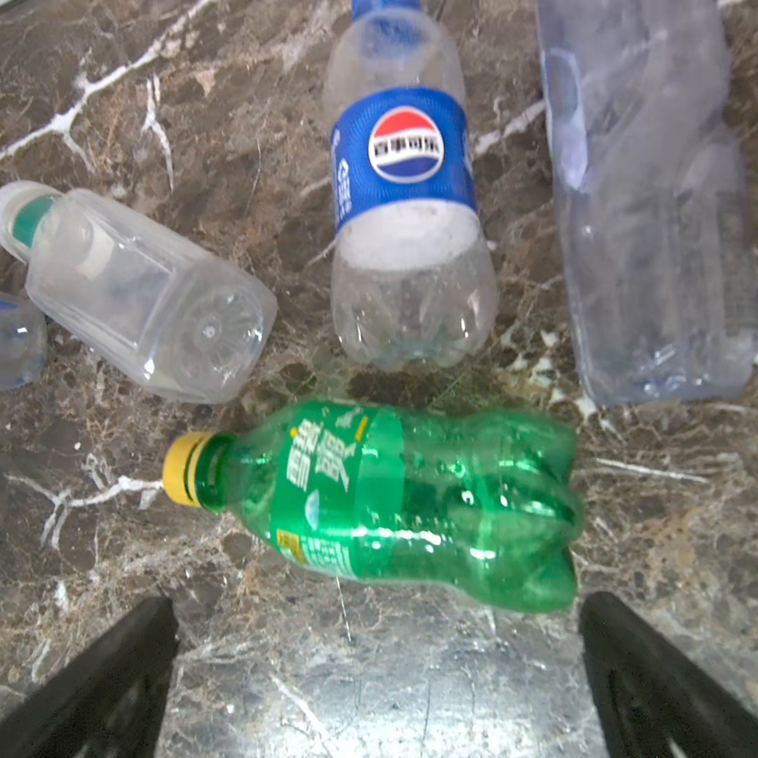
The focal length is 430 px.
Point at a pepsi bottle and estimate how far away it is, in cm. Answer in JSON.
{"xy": [414, 282], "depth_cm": 13.8}
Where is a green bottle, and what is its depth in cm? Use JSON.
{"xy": [381, 493], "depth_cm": 13.5}
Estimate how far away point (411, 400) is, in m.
0.196
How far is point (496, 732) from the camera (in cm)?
17.4
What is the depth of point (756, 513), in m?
0.159
